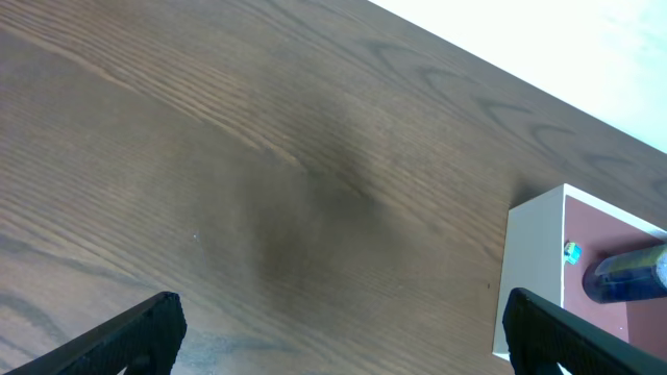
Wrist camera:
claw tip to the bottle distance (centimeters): 42.8
